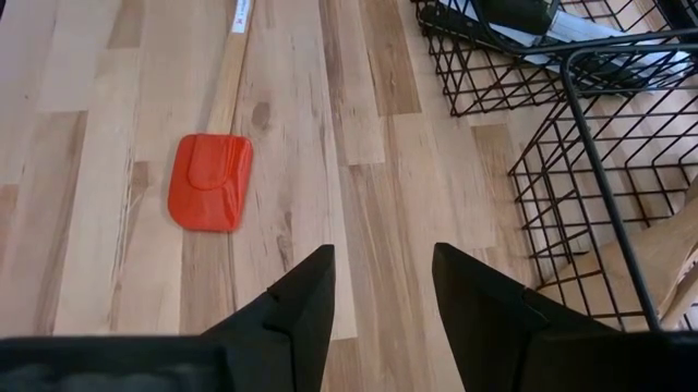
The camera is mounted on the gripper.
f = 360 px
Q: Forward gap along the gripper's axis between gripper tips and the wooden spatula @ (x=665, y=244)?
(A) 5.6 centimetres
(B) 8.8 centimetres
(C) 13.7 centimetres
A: (C) 13.7 centimetres
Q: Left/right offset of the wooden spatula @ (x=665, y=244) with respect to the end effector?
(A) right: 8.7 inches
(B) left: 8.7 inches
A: (A) right: 8.7 inches
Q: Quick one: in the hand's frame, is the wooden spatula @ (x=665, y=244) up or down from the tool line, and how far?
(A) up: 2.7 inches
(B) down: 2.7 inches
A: (B) down: 2.7 inches
